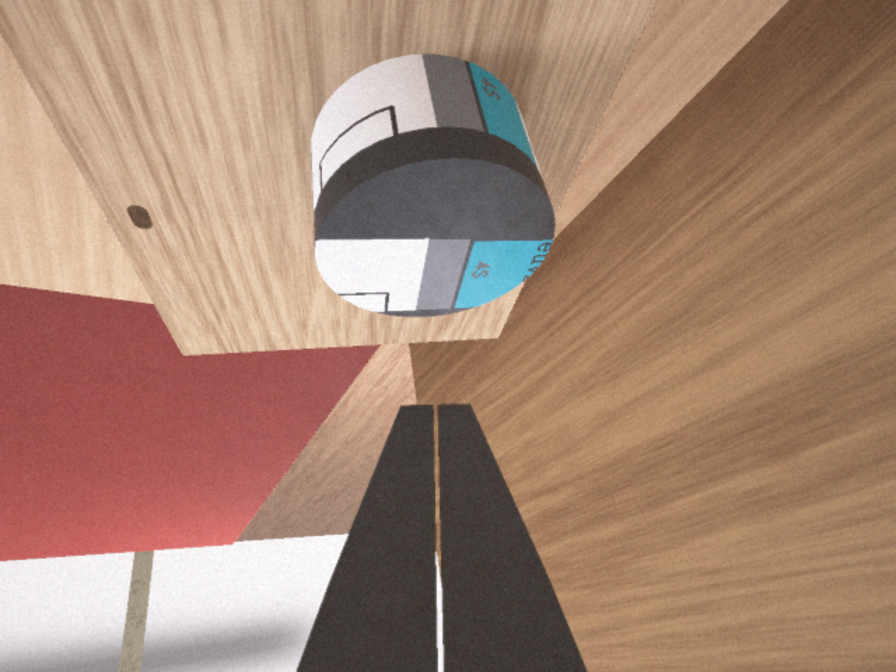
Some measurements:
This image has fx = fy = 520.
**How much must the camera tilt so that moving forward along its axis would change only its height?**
61°

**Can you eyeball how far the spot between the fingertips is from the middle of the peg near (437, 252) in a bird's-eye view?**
1.1 centimetres

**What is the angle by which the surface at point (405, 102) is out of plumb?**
0°

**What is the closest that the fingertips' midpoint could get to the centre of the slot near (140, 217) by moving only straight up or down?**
6.4 centimetres

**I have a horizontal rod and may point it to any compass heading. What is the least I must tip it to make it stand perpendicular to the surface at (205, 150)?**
90°

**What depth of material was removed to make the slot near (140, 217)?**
0.5 centimetres

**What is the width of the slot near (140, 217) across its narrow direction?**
0.4 centimetres

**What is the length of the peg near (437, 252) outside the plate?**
3.0 centimetres

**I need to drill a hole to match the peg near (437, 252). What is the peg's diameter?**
5.0 centimetres

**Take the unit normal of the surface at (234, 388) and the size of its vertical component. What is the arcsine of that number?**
90°

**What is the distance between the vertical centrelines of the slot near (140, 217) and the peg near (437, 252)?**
7.0 centimetres

